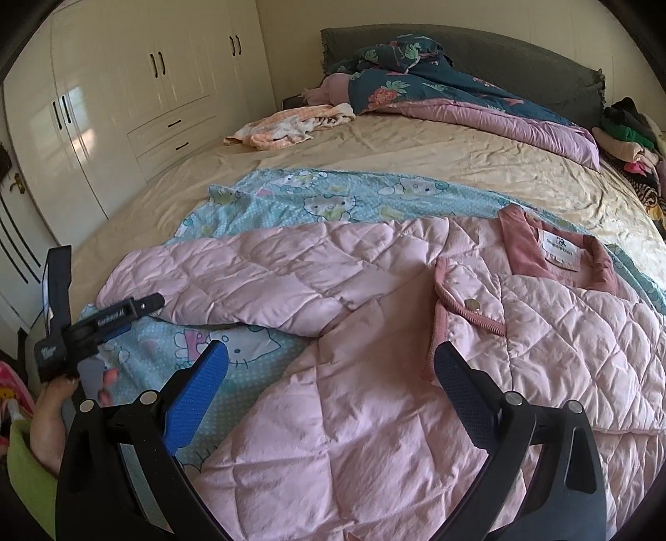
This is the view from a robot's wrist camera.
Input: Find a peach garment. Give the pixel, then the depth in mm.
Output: <291, 125>, 823 millimetres
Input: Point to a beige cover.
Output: <458, 158>
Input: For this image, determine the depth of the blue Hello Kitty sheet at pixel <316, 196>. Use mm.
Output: Somewhere near 444 millimetres.
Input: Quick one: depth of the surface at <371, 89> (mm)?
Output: Depth: 934 millimetres.
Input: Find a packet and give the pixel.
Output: There isn't a packet in this view.
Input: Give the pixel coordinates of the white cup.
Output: I can't spot any white cup.
